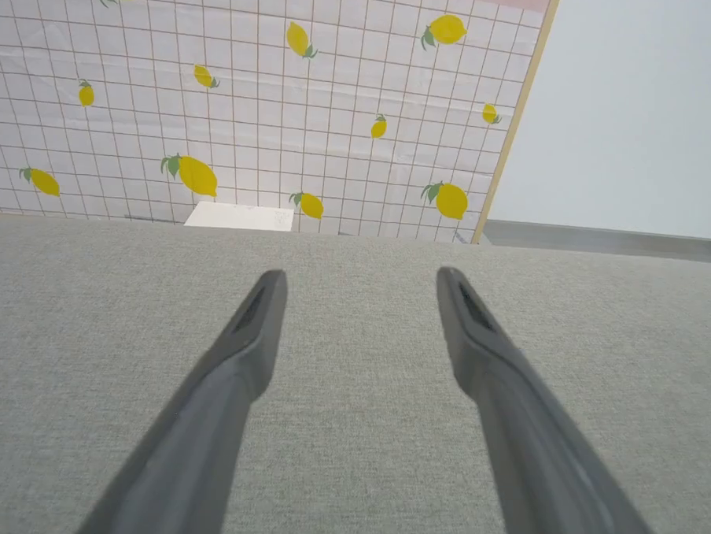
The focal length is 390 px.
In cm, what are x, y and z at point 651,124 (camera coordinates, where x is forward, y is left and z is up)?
(104.2, -82.5, 39.6)

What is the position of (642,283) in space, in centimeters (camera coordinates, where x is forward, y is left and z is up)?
(40.5, -30.3, -1.8)

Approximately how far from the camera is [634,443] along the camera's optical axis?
228 millimetres

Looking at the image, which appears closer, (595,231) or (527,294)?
(527,294)

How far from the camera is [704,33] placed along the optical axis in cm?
91.1

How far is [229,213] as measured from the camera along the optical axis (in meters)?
0.856

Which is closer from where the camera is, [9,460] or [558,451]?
[558,451]

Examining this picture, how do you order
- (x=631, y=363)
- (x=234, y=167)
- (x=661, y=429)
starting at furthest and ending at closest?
(x=234, y=167)
(x=631, y=363)
(x=661, y=429)

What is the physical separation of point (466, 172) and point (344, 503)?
82.2 centimetres

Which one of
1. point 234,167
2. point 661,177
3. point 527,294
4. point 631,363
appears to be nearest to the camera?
point 631,363

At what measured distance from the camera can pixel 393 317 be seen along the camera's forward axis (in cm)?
29.2

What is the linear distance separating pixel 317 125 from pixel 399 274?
1.828 ft

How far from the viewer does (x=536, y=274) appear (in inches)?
15.17

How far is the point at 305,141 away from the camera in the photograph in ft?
2.671

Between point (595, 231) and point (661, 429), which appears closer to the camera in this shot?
point (661, 429)

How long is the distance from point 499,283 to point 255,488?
0.270 m

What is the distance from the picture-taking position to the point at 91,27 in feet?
2.161

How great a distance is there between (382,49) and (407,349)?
26.20 inches

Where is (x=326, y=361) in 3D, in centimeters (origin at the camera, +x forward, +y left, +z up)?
(24.7, 1.9, -6.0)

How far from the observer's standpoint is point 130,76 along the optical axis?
71.1 centimetres

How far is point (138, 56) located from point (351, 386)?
778 millimetres

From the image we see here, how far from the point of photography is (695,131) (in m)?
1.061

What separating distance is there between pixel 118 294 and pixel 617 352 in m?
0.378
